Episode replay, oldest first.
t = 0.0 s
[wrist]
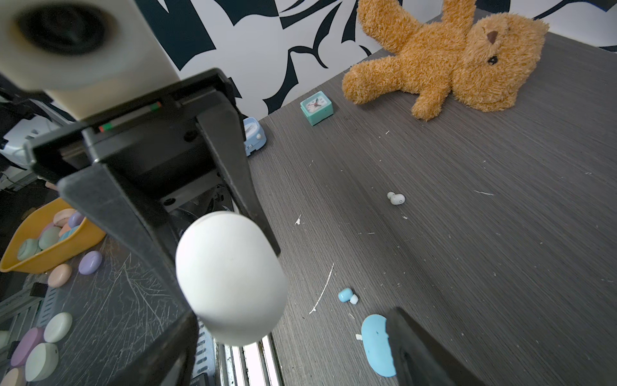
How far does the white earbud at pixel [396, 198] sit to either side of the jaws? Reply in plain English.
Should be 6.6 inches right.

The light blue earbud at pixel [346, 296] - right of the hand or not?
Yep

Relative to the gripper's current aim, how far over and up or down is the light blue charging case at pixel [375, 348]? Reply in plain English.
3.8 inches right and 7.0 inches down.

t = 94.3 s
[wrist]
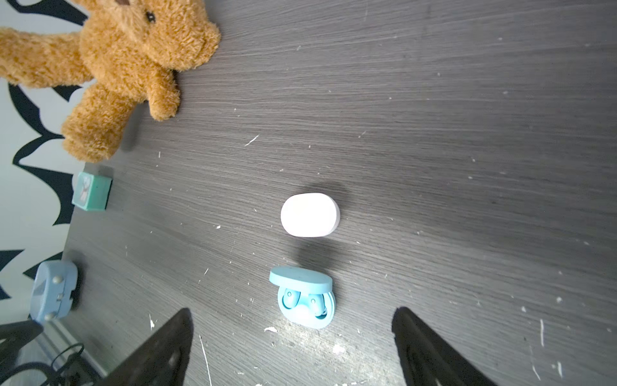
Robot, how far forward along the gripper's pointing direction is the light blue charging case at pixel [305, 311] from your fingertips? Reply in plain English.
Something like 2.9 inches.

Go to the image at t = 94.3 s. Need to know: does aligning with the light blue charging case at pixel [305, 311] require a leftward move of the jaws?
Nope

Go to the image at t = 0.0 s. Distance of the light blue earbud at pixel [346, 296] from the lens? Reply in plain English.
That's 12.0 inches.

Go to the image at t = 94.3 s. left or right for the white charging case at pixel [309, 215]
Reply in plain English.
I'd say right.

